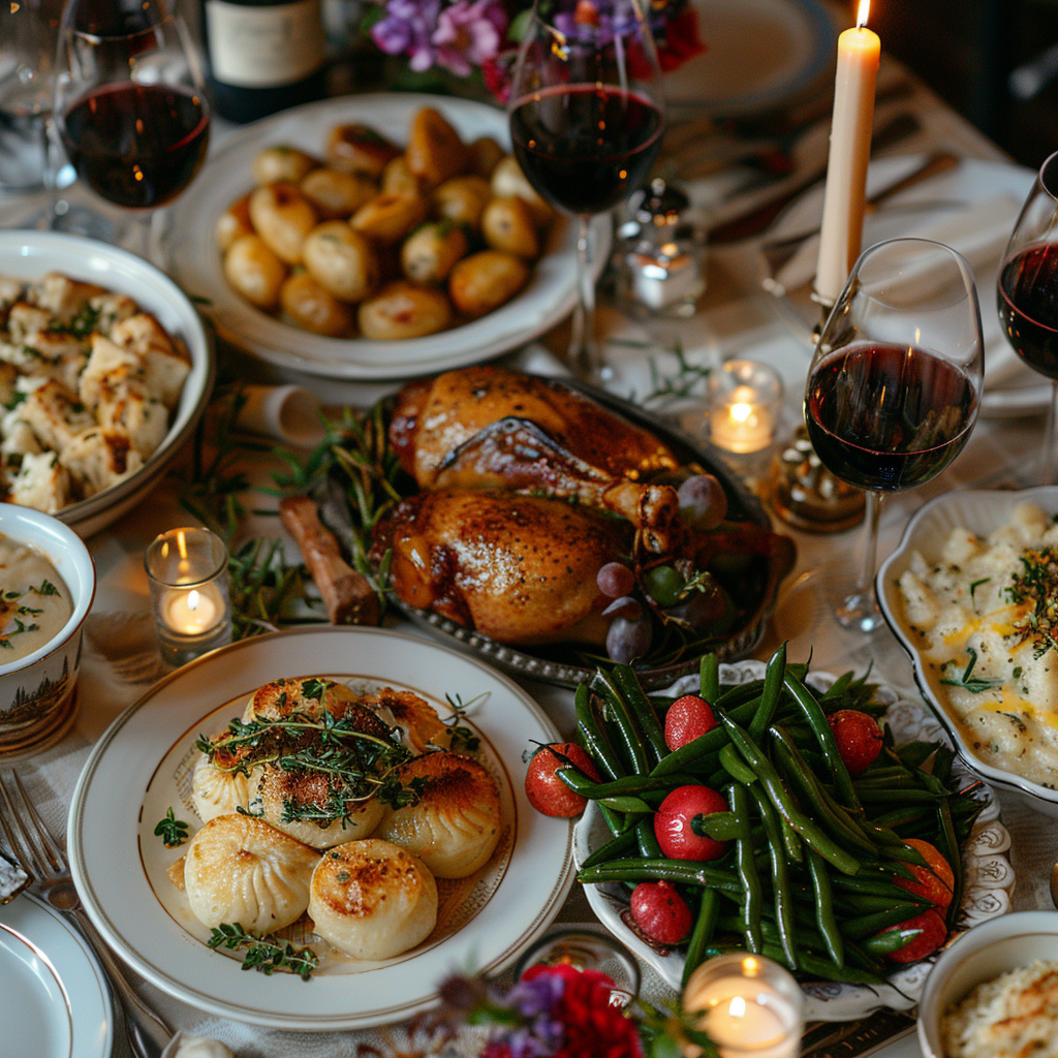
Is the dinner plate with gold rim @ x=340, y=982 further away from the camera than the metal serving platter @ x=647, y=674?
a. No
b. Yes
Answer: a.
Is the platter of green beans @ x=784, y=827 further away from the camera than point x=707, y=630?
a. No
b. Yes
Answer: a.
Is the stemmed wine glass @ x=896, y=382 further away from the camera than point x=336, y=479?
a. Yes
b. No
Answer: b.
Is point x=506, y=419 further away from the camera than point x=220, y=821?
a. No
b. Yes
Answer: b.
